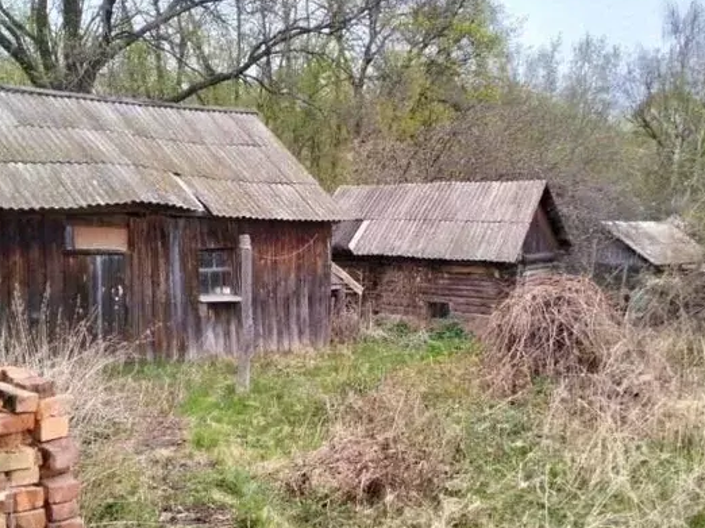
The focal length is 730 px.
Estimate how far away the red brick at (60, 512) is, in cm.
310.7
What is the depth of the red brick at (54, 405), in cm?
307.6
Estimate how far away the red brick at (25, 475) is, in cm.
302.1
